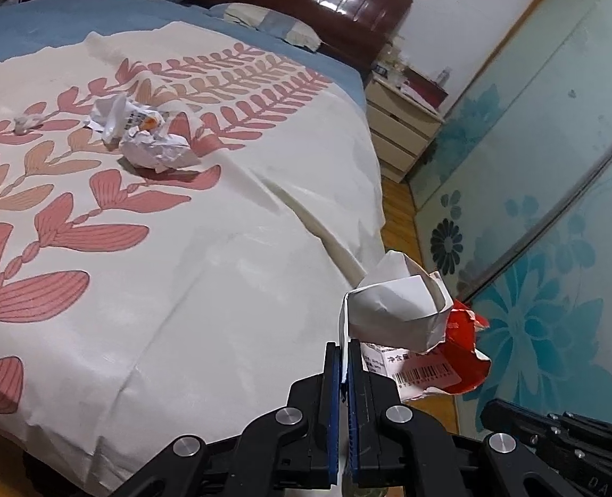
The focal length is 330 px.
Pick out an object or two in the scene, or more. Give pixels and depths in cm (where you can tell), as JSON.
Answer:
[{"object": "small wad", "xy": [27, 122]}, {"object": "white leaf-print bedcover", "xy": [154, 278], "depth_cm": 19.4}]

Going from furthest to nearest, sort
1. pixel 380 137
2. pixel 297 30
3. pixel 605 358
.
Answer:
pixel 380 137 → pixel 297 30 → pixel 605 358

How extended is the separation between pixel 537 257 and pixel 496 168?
531mm

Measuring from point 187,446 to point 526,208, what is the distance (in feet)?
4.040

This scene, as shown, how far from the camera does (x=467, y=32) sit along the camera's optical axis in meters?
1.604

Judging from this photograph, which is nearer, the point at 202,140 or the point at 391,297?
the point at 391,297

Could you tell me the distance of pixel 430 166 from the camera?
185.4 centimetres

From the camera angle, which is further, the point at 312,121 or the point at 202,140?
the point at 312,121

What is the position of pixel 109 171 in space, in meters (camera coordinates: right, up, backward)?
(-0.193, 0.078, -0.273)

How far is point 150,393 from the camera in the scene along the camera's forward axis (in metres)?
0.142

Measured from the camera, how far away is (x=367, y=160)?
0.635m

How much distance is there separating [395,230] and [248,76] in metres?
1.074

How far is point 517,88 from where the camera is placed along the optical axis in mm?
1260

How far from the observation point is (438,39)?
65.86 inches

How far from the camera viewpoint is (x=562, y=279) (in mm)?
735

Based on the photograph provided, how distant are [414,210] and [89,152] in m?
1.786

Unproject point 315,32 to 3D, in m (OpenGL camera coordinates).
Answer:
(0.023, 1.258, -1.615)

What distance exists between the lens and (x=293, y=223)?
31.7 centimetres
